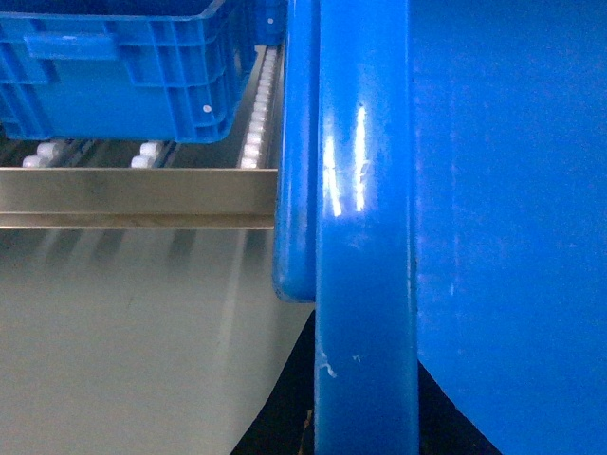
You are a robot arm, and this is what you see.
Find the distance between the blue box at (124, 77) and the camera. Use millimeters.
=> 471
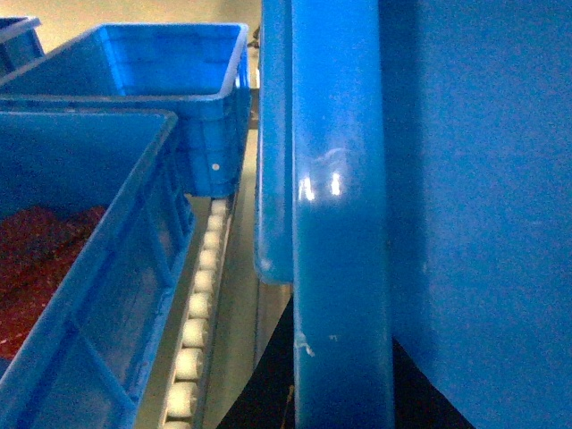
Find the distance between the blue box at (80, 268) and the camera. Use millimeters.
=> 237
